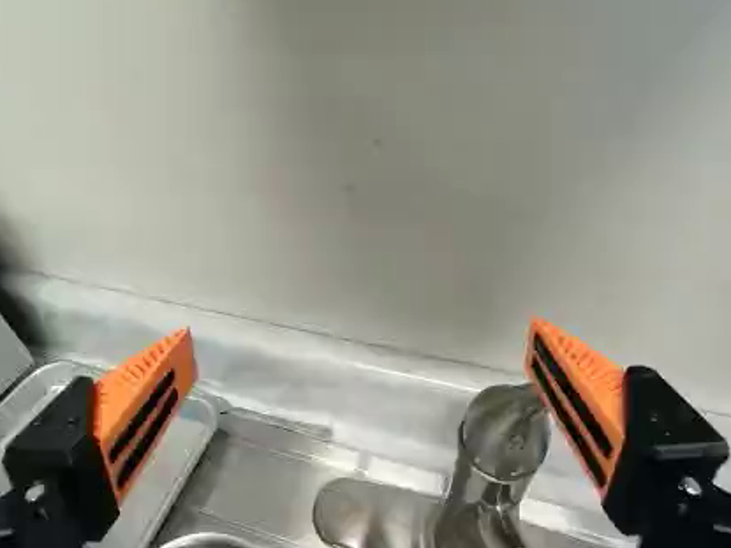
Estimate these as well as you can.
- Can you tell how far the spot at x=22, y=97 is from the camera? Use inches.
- Around 12.3 in.
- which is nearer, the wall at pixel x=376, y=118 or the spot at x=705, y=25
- Going with the spot at x=705, y=25.
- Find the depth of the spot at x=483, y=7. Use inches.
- Roughly 8.0 in from the viewpoint.
